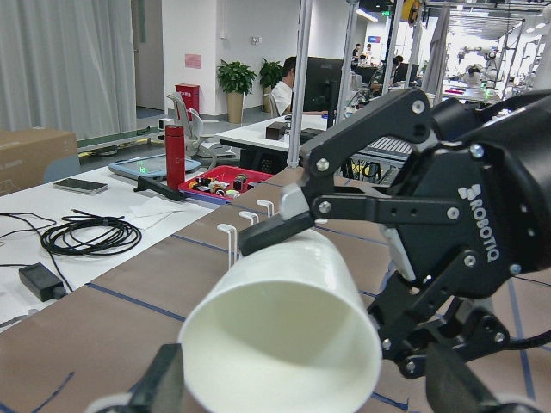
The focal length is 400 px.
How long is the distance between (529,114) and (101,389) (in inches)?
21.45

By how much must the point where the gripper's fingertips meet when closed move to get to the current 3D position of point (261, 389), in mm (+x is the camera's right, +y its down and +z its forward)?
(-20, 24, 20)

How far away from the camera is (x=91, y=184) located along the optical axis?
1.356 m

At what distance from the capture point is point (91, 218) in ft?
3.609

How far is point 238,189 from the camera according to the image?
140.2 cm

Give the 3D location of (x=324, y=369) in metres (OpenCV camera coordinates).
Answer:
(0.021, 0.075, 0.184)

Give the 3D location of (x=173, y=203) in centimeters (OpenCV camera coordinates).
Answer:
(-33.4, -1.5, 128.1)

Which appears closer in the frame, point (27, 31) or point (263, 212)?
point (263, 212)

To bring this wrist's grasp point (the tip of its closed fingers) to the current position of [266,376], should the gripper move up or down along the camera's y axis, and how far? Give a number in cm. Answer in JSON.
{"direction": "down", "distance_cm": 2.2}

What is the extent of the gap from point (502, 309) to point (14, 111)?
3914mm

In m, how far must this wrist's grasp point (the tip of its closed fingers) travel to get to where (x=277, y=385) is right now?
0.037

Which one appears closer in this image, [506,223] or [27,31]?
[506,223]

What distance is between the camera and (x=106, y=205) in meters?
1.225

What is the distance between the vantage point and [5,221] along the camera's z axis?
107.6 cm

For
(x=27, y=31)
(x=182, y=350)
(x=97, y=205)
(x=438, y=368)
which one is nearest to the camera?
(x=438, y=368)

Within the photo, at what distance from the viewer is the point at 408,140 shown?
183 mm

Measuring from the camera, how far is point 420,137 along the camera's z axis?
18.2 centimetres

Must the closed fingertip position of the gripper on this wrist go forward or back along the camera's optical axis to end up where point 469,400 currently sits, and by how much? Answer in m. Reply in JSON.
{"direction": "back", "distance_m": 0.047}

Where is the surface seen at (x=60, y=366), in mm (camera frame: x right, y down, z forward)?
(-291, 214, 535)

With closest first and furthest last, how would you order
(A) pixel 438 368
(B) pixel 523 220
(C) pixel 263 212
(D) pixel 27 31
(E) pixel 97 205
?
(A) pixel 438 368
(B) pixel 523 220
(C) pixel 263 212
(E) pixel 97 205
(D) pixel 27 31

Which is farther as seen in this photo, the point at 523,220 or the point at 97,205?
the point at 97,205

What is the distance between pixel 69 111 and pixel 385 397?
417.5cm

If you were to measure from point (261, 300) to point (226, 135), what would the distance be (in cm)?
221.1

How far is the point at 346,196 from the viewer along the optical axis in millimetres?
183

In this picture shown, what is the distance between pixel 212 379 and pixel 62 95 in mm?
4304

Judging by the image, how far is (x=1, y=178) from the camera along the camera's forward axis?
2574 millimetres

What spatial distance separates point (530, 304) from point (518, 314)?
60 mm
